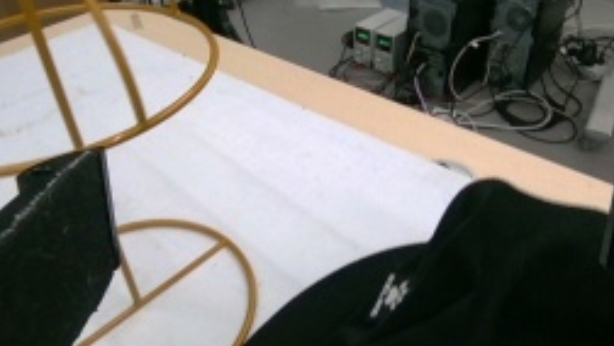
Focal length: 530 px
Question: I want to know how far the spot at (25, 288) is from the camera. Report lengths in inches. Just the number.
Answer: 2.7

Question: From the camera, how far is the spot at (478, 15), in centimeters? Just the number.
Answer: 165.9

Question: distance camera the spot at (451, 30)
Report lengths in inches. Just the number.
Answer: 62.7

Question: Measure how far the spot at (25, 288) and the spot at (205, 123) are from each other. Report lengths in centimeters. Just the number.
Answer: 46.8

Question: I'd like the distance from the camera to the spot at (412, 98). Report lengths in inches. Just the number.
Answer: 68.3

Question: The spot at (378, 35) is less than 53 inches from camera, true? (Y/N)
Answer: N.

